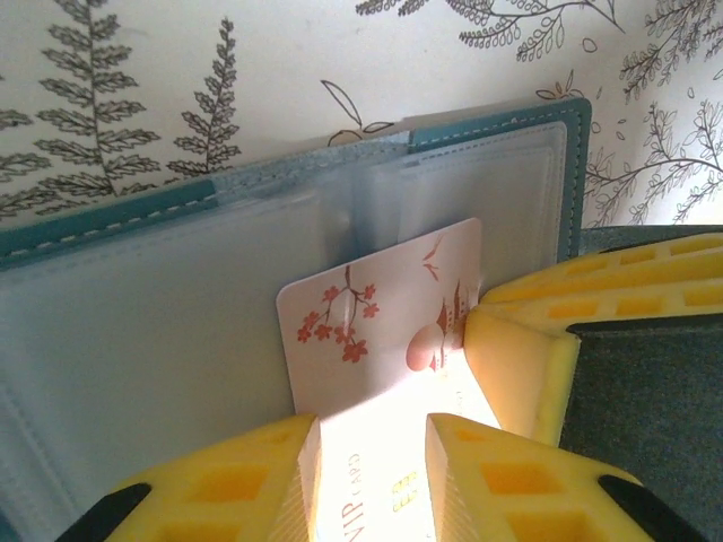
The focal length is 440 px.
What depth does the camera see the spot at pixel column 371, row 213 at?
about 9.4 centimeters
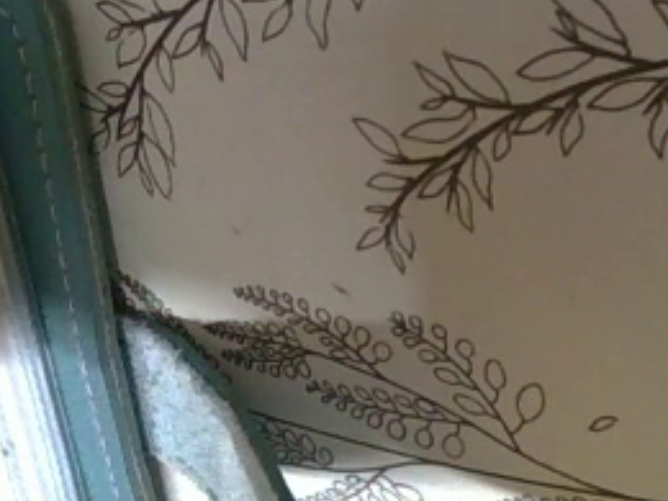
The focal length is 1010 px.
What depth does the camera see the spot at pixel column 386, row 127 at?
about 8.7 centimeters
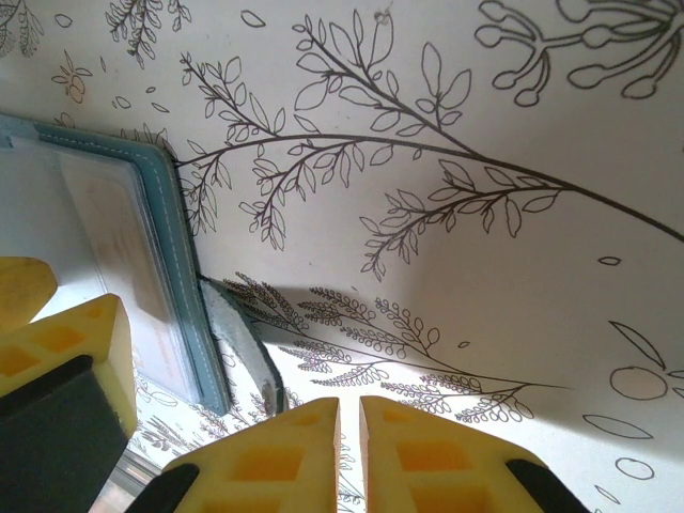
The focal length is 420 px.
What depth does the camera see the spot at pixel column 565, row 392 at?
about 8.3 centimeters
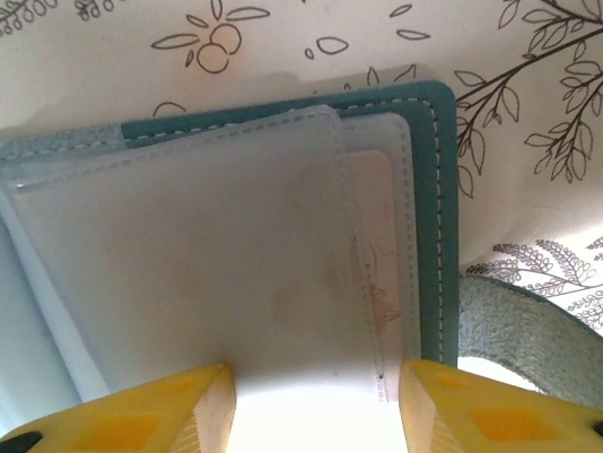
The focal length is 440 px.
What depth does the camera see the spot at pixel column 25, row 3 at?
about 6.9 centimeters
